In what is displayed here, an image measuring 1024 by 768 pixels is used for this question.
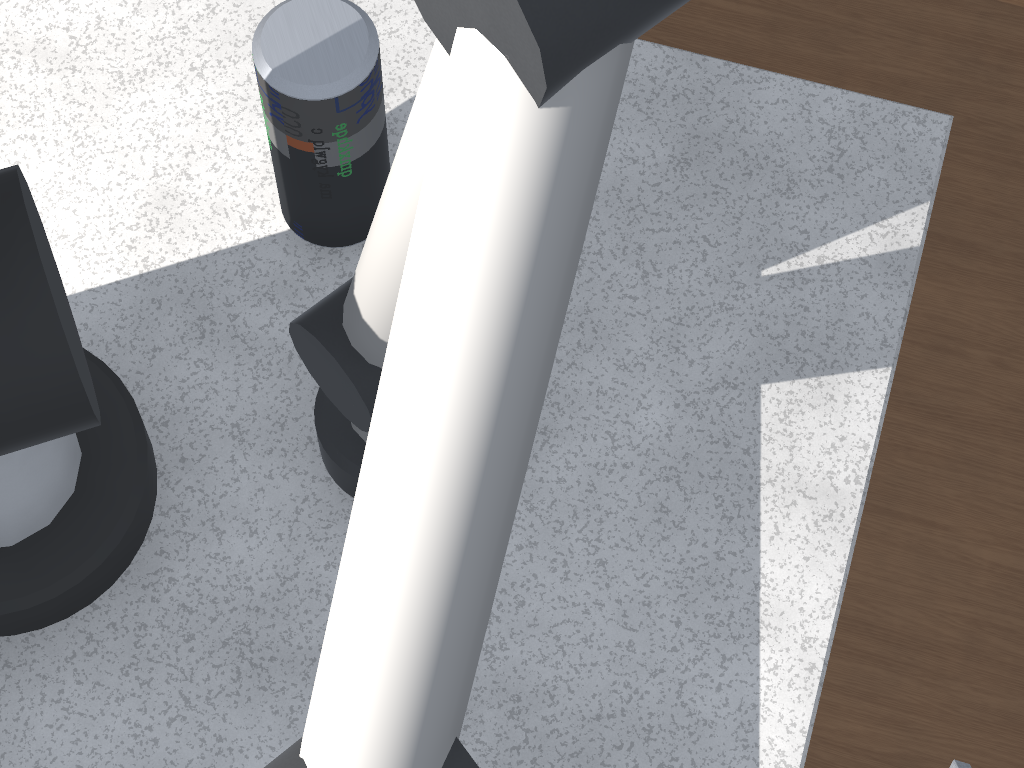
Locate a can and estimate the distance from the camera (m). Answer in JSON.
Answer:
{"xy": [324, 117], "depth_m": 0.830}

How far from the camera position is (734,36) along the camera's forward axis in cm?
190.4

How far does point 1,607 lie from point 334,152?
0.237m

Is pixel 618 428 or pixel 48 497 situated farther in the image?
pixel 618 428

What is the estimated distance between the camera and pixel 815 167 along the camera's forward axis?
95.8 centimetres

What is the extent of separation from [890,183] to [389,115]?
0.244 m

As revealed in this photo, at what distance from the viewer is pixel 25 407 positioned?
2.342 feet

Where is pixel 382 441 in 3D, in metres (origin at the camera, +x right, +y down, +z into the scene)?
(-0.032, 0.014, 0.497)

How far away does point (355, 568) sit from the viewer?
510 millimetres

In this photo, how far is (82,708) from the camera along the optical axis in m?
0.841

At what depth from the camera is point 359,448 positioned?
855 millimetres

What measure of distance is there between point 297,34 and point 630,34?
15.48 inches

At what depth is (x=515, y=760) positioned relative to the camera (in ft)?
2.734

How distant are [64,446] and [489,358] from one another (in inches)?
15.29

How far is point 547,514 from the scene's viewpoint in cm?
88.0

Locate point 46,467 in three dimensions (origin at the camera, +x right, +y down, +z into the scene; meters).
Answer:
(-0.189, 0.034, 0.807)

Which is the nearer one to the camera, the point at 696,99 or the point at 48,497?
the point at 48,497
